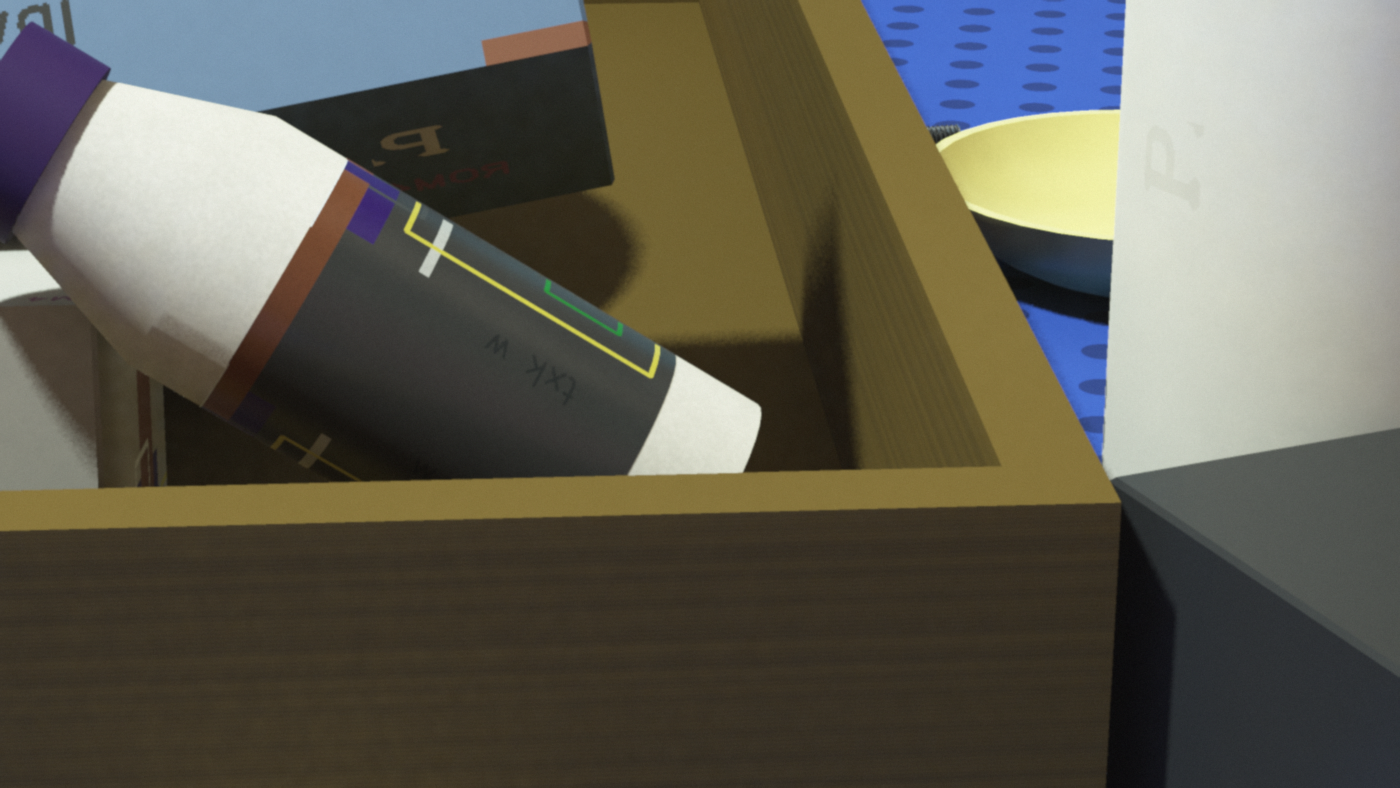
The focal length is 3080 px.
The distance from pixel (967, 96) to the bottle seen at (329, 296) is 18.6in.
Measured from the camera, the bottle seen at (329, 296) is 17.2in away.
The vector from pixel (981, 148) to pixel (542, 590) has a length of 14.8in.
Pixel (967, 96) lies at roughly 34.8in from the camera.
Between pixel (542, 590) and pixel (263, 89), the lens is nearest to pixel (542, 590).
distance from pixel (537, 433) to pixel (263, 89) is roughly 3.9in
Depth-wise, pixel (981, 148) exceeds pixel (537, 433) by 12.6in.
